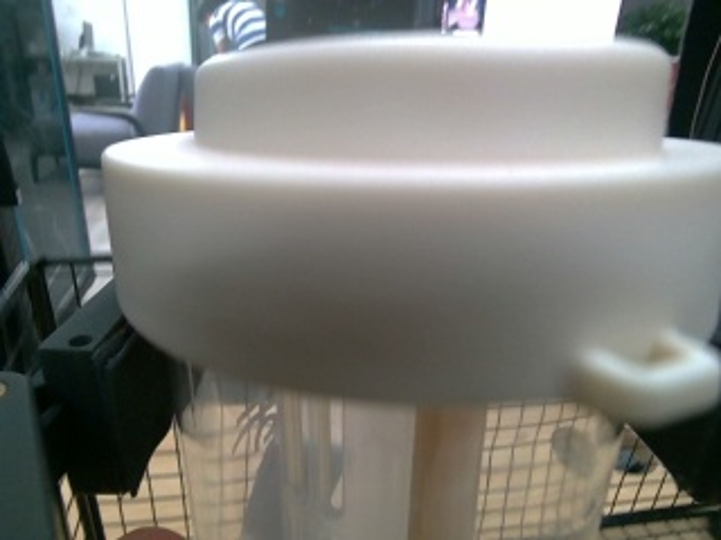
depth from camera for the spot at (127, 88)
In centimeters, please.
313.0cm
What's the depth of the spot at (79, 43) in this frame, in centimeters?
298.1cm
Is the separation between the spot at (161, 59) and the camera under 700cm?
Yes
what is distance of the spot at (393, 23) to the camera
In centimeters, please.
175.2cm
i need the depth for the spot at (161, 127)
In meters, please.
2.982m
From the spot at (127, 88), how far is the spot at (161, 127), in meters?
0.446m
